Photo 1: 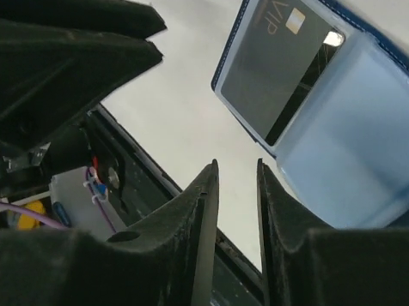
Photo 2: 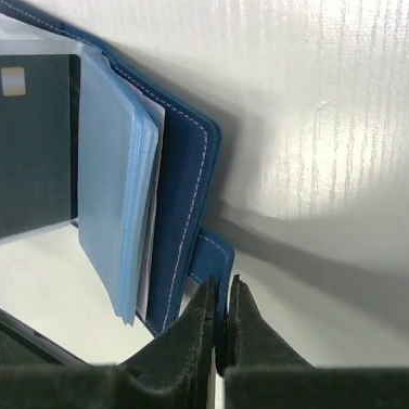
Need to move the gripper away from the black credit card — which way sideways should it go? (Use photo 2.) Right.
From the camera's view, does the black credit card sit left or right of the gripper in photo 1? Right.
